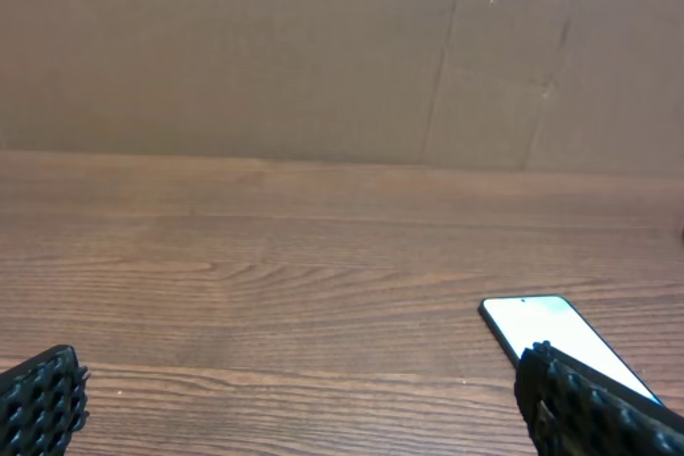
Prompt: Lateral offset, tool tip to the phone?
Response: right by 18.3 cm

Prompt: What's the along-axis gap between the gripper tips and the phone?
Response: 19.7 cm

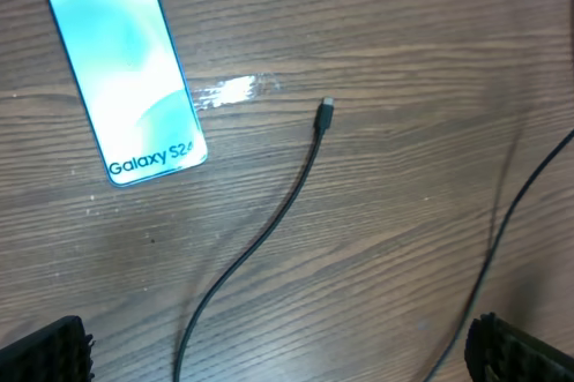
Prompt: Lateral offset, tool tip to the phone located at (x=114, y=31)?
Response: left by 11.1 cm

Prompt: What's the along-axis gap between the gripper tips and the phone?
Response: 22.2 cm

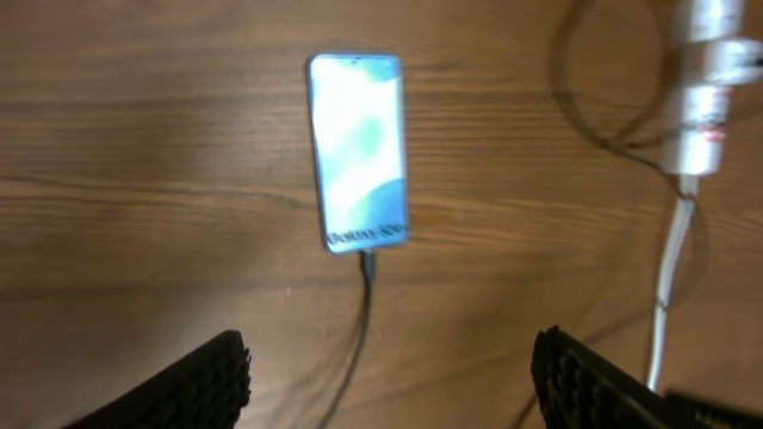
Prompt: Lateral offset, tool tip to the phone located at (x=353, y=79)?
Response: left by 2.2 cm

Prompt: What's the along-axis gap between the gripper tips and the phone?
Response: 24.9 cm

